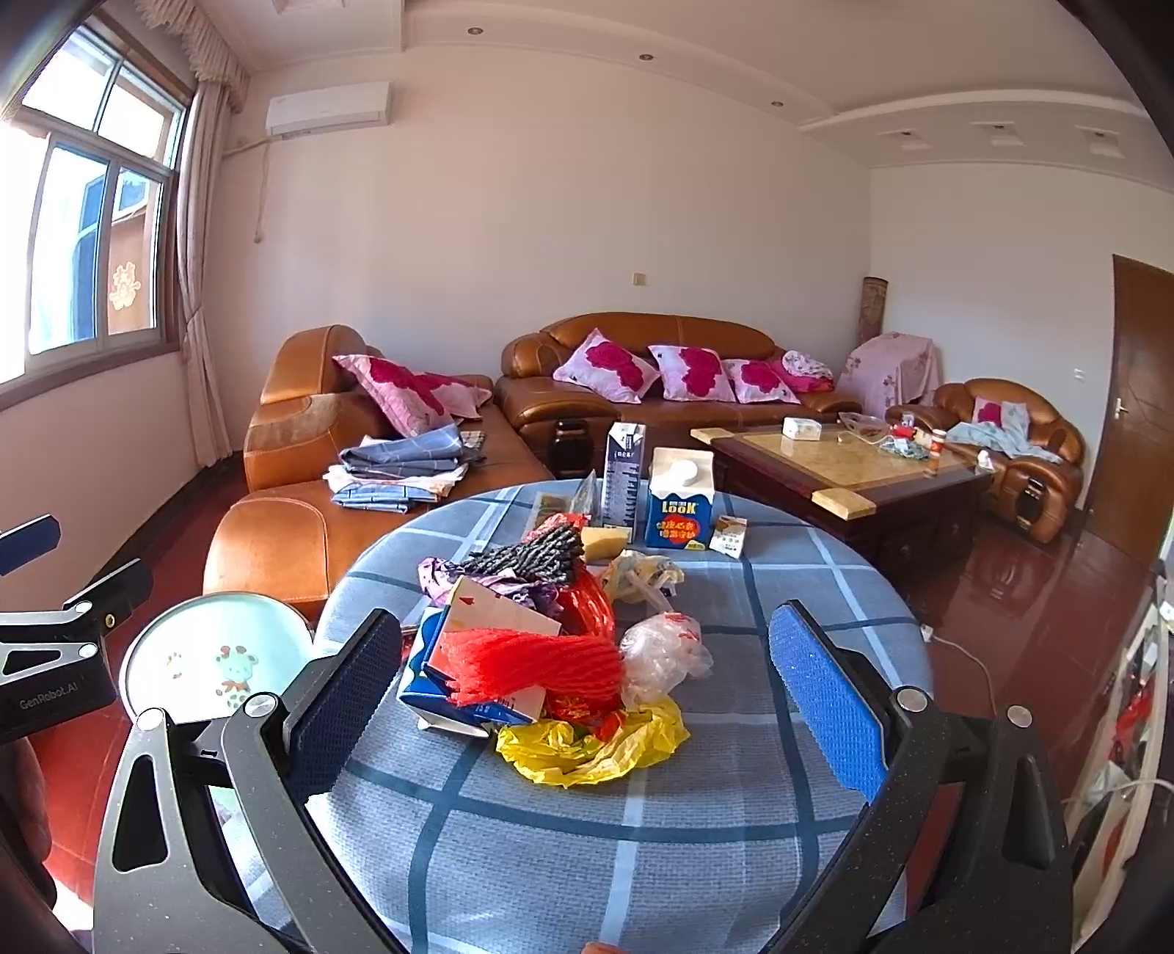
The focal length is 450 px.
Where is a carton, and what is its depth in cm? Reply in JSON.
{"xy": [682, 475], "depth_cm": 48.6}
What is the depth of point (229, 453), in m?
2.188
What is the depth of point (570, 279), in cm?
274.9
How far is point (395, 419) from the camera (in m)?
1.542
